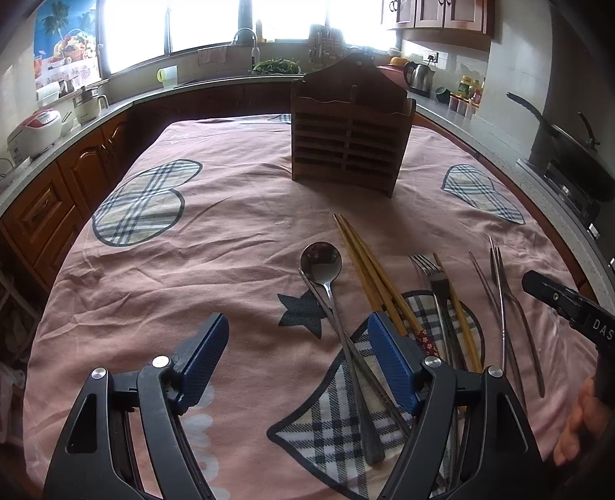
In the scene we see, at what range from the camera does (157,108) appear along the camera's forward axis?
40.99 inches

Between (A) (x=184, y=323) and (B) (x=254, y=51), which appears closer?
(A) (x=184, y=323)

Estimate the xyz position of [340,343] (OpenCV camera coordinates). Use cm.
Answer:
(3.3, 6.7, 16.4)

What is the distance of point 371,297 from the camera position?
18.6 centimetres

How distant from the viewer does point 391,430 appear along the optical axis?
0.117 metres

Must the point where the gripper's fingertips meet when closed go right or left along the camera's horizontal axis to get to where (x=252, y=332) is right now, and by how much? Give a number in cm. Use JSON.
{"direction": "left", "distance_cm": 3.1}

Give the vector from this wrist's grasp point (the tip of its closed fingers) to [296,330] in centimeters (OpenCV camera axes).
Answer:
(0.1, 2.2, 3.7)

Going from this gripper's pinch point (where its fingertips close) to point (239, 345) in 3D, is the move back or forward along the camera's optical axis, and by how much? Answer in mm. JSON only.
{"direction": "forward", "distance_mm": 27}

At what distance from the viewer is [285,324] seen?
0.170 m

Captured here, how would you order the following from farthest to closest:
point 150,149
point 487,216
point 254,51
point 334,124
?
point 254,51 → point 150,149 → point 487,216 → point 334,124

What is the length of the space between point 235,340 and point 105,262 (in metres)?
0.173

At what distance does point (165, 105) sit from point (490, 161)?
1.546 m

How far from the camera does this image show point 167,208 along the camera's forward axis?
0.259 metres

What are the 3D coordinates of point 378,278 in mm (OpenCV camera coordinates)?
(72, 23, 198)

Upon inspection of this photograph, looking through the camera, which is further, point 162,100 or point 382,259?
point 162,100

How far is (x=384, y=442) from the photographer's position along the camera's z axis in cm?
11.1

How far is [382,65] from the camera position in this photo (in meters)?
1.324

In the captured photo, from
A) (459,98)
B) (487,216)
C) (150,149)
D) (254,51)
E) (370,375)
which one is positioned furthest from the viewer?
(254,51)

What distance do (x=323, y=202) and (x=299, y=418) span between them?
22.9cm

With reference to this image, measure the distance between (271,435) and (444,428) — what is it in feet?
0.378

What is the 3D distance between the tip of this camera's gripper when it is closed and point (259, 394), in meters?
0.064

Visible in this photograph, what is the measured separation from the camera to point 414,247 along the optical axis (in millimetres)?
233

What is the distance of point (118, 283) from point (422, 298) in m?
0.284

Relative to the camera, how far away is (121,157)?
0.996 m

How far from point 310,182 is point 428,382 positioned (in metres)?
0.287

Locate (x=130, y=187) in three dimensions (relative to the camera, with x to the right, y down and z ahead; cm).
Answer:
(-26.3, -10.2, 30.0)

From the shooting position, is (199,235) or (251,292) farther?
(199,235)
